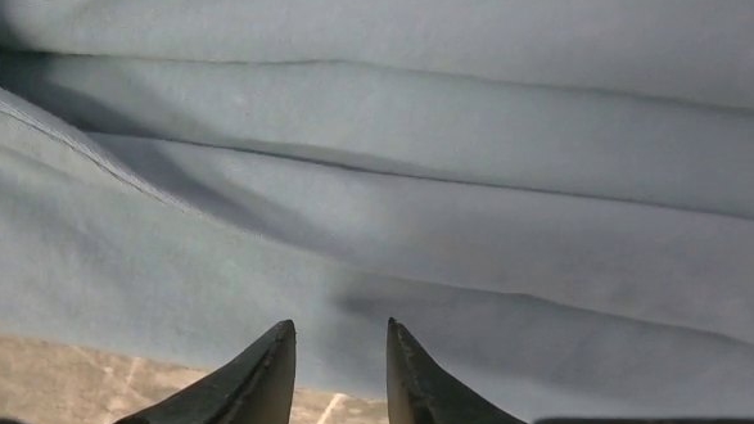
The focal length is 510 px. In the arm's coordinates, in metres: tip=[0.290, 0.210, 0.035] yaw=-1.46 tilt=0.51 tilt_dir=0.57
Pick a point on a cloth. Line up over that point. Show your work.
Cloth: at (502, 159)
Where the gripper would land: (358, 300)
Error right in the image ≈ 0.042 m
Error up in the image ≈ 0.049 m
Image right, in the arm's axes = (cos(yaw), sin(yaw)) = (cos(-1.46), sin(-1.46)) = (0.111, -0.994)
Image up, in the arm's axes = (-sin(yaw), cos(yaw)) = (0.994, 0.111)
Move = error right * image right + error up * image up = 0.042 * (0.111, -0.994) + 0.049 * (0.994, 0.111) = (0.053, -0.036) m
New position = tip + move = (0.290, 0.210) + (0.053, -0.036) = (0.343, 0.174) m
Distance to move = sqrt(0.053^2 + (-0.036)^2) = 0.064 m
Lined up already (within 0.02 m)? 0.064 >= 0.02, so no
